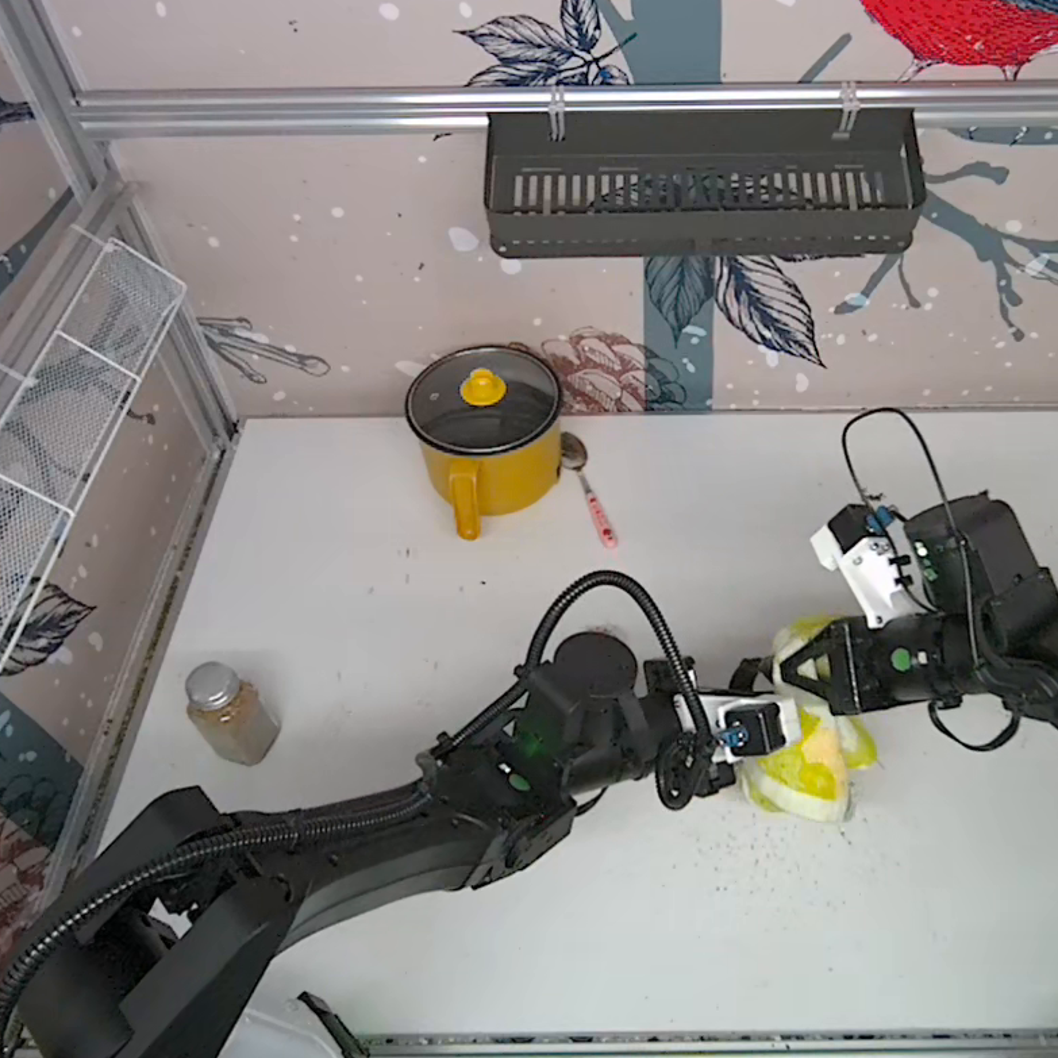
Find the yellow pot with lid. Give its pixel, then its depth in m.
(485, 419), 1.104 m
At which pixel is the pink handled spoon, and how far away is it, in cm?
(573, 451), 118.7 cm
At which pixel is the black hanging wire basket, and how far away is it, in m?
(704, 188), 1.062 m
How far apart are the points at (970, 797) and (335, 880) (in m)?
0.633
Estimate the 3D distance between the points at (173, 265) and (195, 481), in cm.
27.9
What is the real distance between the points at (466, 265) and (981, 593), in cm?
72.6
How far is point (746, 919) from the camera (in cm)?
84.8
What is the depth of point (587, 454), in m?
1.189
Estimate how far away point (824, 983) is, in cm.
82.2
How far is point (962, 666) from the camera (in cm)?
63.3
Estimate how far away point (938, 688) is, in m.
0.653
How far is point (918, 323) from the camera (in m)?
1.180
